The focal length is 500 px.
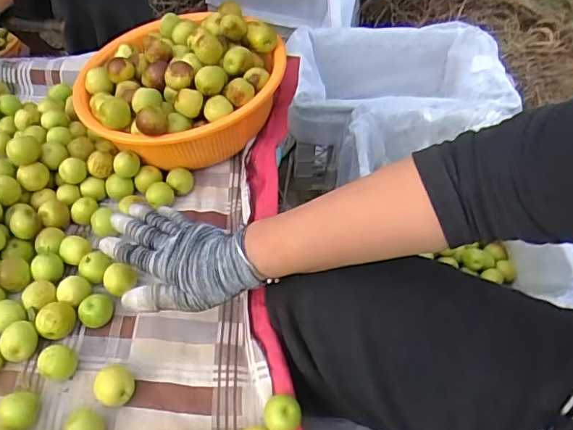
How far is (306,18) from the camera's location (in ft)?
4.743

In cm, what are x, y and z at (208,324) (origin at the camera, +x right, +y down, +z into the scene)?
(-7.6, 10.6, 49.1)

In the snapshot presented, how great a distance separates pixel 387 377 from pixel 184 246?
202mm

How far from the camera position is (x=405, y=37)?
1.124 m

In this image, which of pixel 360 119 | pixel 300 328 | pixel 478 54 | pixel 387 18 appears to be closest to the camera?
pixel 300 328

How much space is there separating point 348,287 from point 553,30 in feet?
5.236

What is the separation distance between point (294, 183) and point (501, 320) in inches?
28.08

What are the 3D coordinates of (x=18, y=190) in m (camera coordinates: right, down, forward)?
(-0.302, -0.028, 0.549)

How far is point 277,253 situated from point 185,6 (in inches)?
65.73

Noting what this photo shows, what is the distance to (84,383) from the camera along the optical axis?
456 mm

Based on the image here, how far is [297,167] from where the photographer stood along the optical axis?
1.079 metres

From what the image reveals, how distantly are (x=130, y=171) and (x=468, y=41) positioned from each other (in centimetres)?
88.0

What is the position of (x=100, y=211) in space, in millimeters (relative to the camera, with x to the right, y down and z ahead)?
(-207, -4, 549)

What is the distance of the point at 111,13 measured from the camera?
846 mm

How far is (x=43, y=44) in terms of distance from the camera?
125.0 cm

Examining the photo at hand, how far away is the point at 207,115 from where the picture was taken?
0.557 metres

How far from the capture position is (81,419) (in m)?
0.409

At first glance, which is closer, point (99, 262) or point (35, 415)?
point (35, 415)

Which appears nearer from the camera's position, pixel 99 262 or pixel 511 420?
pixel 511 420

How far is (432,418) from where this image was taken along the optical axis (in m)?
0.427

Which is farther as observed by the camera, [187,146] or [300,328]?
[187,146]

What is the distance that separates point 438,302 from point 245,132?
29.1 centimetres

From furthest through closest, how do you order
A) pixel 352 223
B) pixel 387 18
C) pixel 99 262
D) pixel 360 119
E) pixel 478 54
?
pixel 387 18
pixel 478 54
pixel 360 119
pixel 99 262
pixel 352 223
